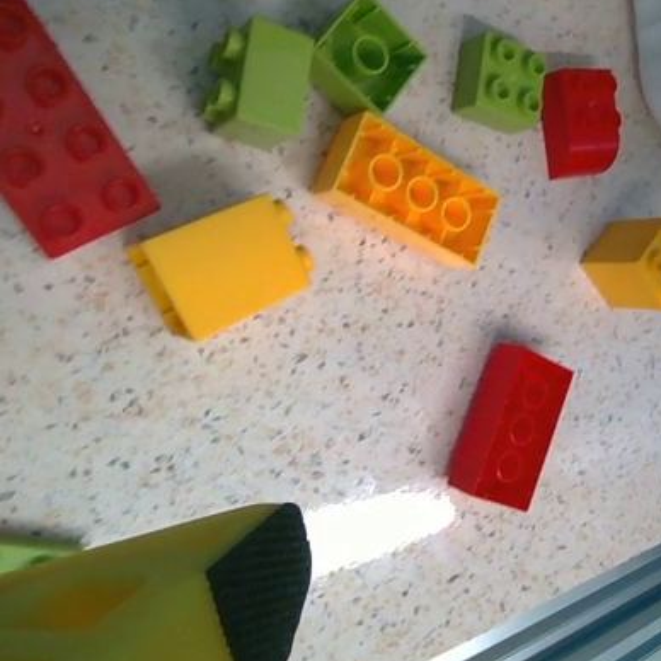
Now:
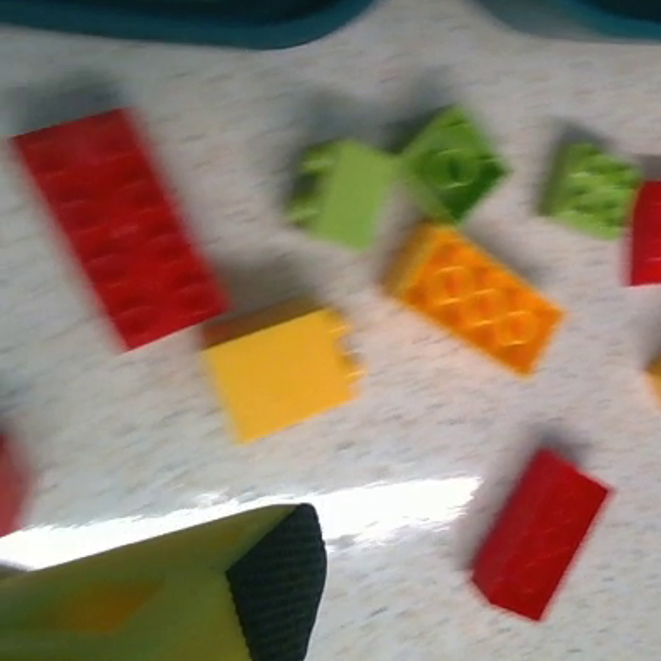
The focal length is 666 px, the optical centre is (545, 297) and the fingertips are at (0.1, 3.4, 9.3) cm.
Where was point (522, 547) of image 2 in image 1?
[496, 442]
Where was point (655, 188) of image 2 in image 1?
[564, 75]
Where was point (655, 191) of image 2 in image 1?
[565, 78]
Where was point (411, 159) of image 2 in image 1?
[326, 46]
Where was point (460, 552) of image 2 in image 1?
[435, 459]
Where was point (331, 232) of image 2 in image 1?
[255, 115]
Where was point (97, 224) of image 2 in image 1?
[2, 121]
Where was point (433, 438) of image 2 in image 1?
[389, 344]
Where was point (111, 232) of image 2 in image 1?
[19, 130]
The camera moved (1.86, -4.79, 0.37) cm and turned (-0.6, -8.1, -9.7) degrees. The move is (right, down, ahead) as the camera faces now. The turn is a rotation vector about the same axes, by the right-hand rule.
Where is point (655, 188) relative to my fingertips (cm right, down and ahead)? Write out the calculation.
Match in image 1: (564, 75)
Lens distortion: small
Without the rotation = (564, 75) rotated by (0.6, 8.1, 9.7) degrees = (698, 78)
Shift in y = 78 - 188 = -110 px
Pixels from centre = 78 - 297 = -219 px
Depth = (focal length * move down - pixels from centre * move ahead) / shift = (666 * (-4.79) - (-219) * 0.37) / (-110) = (-3190.14 - (-81.03)) / (-110) = -3109.11 / (-110) = 28.3 cm
Right of the camera = (x - centre x) * depth / focal length = (655 - 545) * 28.3 / 666 = 4.7 cm
Down from the camera = (y - centre y) * depth / focal length = (188 - 297) * 28.3 / 666 = -4.6 cm
Offset = (right, down, depth) - fingertips = (4.7, -4.6, 28.3) - (0.1, 3.4, 9.3) = (4.6, -8.0, 19.0) cm
Between the fingers? no
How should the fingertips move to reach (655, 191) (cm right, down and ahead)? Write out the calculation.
Match in image 1: (565, 78)
Lens distortion: small
Without the rotation = (565, 78) rotated by (0.6, 8.1, 9.7) degrees = (698, 81)
Shift in y = 81 - 191 = -110 px
Pixels from centre = 81 - 297 = -216 px
Depth = (focal length * move down - pixels from centre * move ahead) / shift = (666 * (-4.79) - (-216) * 0.37) / (-110) = (-3190.14 - (-79.92)) / (-110) = -3110.22 / (-110) = 28.3 cm
Right of the camera = (x - centre x) * depth / focal length = (655 - 545) * 28.3 / 666 = 4.7 cm
Down from the camera = (y - centre y) * depth / focal length = (191 - 297) * 28.3 / 666 = -4.5 cm
Offset = (right, down, depth) - fingertips = (4.7, -4.5, 28.3) - (0.1, 3.4, 9.3) = (4.6, -7.9, 19.0) cm
Between the fingers? no
